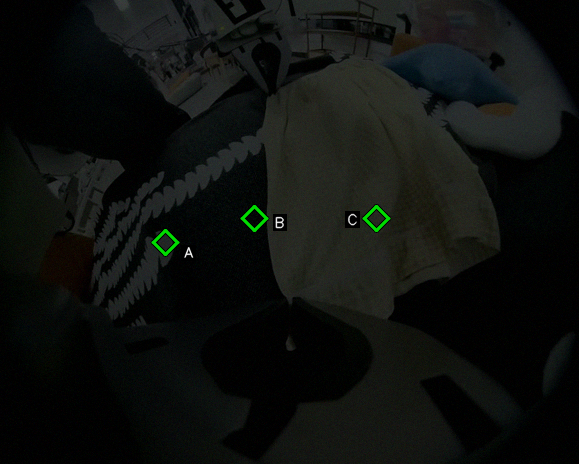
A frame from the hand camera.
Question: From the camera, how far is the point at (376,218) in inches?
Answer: 4.4

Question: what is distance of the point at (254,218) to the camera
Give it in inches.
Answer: 5.0

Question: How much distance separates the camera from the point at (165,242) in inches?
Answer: 5.1

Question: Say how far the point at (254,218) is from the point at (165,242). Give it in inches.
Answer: 4.7

